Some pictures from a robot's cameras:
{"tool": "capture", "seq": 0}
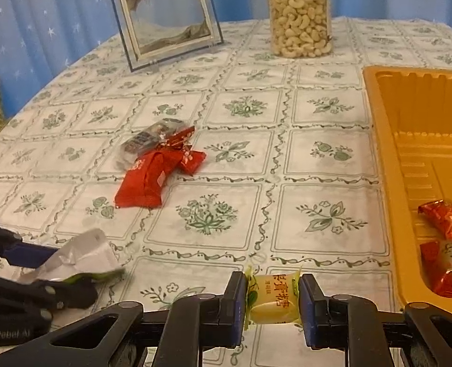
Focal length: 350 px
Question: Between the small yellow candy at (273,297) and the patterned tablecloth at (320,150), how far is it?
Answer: approx. 22.8 cm

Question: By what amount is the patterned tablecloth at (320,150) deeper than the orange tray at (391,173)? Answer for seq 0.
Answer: approx. 13.3 cm

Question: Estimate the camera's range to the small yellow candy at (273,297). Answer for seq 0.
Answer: approx. 12.5 cm

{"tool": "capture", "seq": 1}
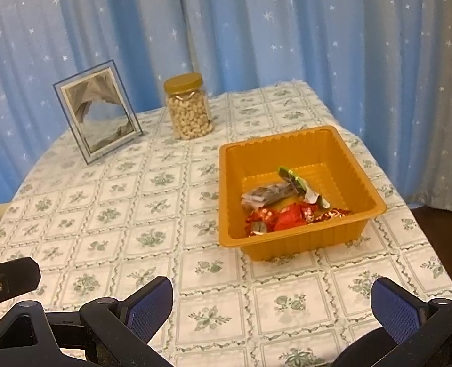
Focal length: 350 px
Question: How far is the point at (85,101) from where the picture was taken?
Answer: approx. 81.7 cm

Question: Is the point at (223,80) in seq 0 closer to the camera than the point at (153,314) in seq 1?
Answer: no

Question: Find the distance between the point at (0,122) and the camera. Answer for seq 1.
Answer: approx. 110.3 cm

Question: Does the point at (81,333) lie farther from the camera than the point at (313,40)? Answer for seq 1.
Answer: no

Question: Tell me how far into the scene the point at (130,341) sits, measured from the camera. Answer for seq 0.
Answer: approx. 7.7 cm

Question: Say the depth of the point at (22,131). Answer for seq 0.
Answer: approx. 50.2 cm

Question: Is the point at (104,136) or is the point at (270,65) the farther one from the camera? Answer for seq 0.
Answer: the point at (270,65)

